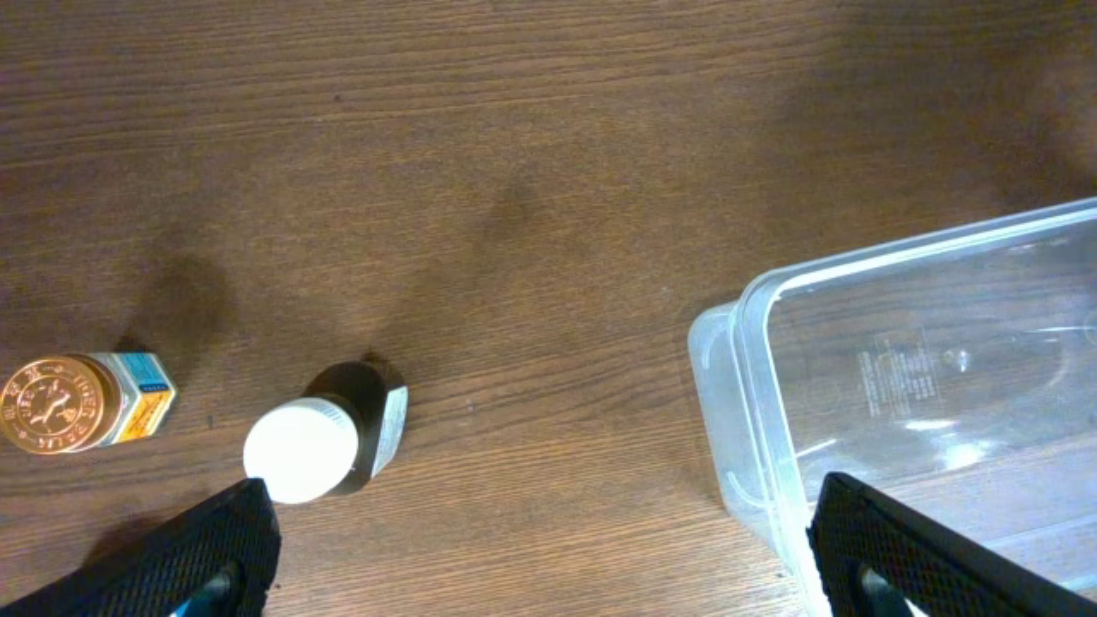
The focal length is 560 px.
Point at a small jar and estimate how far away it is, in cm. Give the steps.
Position in the image: (86, 401)
Endpoints: (88, 353), (88, 448)
Size in the image = 448 − 353 = 95 px
Real size ≈ 3.7 cm
Distance = focal length × real size ÷ size in the image = 560 × 3.7 ÷ 95 = 21.8 cm
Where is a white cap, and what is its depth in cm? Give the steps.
Position in the image: (302, 437)
Endpoints: (266, 413), (336, 484)
Size in the image = √((336 − 266)² + (484 − 413)²) = 100 px
Real size ≈ 3.0 cm
Distance = focal length × real size ÷ size in the image = 560 × 3.0 ÷ 100 = 16.8 cm
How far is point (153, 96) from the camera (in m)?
0.281
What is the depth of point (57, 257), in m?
0.271
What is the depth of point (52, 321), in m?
0.268
